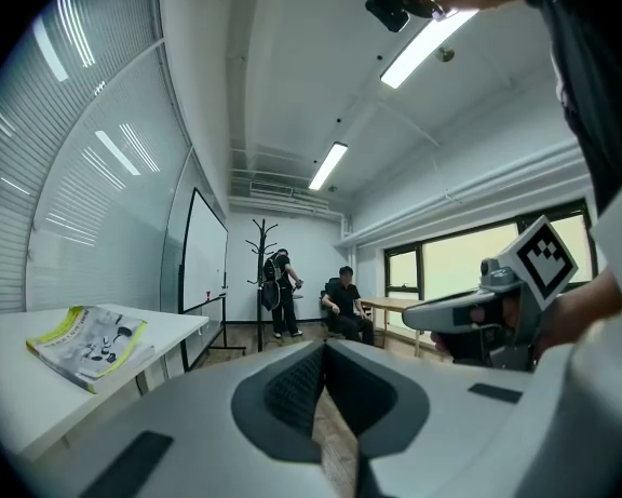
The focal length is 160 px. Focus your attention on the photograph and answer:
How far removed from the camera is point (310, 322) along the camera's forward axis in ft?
11.970

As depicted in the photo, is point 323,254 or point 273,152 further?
point 323,254

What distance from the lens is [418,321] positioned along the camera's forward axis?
14.2cm

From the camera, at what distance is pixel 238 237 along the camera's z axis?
3.663 meters

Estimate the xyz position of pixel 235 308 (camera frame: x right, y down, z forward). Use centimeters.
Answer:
(-166.2, 128.8, 329.0)

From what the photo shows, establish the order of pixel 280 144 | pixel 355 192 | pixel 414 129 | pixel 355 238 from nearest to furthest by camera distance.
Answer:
pixel 414 129 < pixel 280 144 < pixel 355 238 < pixel 355 192

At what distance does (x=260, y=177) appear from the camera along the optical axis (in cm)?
367.4

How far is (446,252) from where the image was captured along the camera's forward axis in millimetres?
2100

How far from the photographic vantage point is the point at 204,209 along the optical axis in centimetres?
128.0

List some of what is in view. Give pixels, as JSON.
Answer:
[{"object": "book", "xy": [89, 344]}]

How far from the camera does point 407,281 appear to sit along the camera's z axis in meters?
2.715

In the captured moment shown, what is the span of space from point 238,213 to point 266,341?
2947 millimetres

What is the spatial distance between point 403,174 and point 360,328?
2.816m

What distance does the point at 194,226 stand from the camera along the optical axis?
3.632 ft

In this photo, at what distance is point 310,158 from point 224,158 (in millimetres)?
1664

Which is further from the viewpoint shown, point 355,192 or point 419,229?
point 355,192

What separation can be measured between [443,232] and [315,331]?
2917 millimetres

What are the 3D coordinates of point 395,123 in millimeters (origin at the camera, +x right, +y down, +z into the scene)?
(1254, -1938, 1963)
